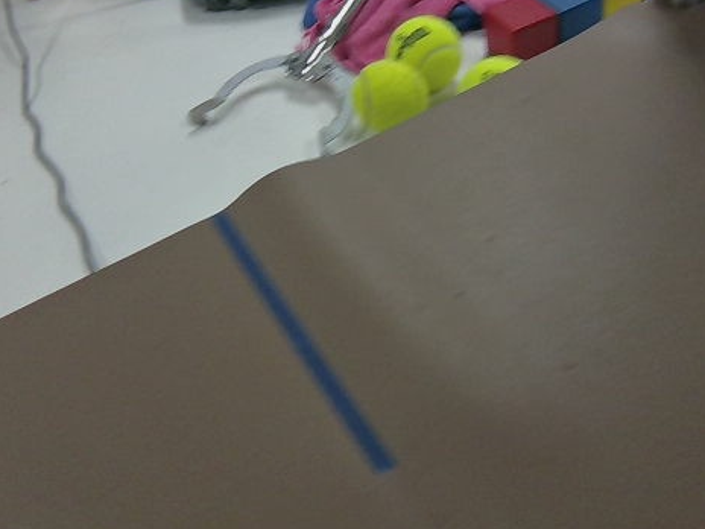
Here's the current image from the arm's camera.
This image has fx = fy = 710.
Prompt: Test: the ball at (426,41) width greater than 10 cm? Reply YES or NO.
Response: NO.

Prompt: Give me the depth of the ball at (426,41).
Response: 56.8 cm.

